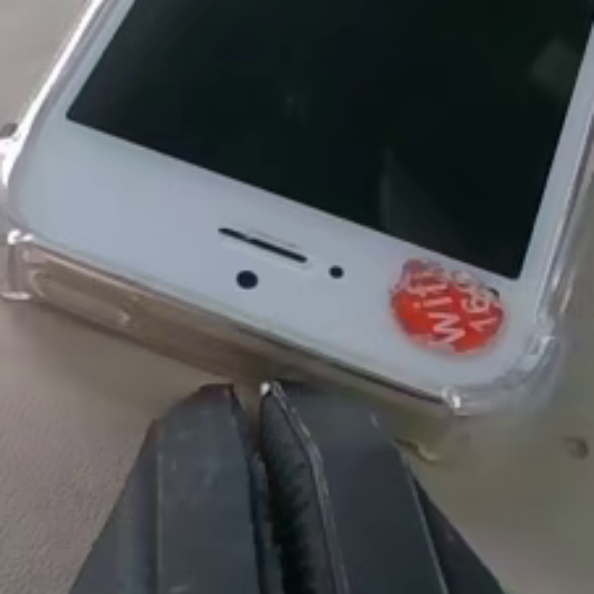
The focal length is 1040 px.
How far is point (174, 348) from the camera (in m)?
0.105
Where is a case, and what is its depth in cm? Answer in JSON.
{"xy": [445, 419], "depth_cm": 9.7}
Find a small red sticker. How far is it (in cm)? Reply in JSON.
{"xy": [450, 314], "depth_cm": 10.0}
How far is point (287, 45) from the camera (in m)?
0.122
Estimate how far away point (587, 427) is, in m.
0.107
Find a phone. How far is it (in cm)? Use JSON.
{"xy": [303, 151], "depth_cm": 11.1}
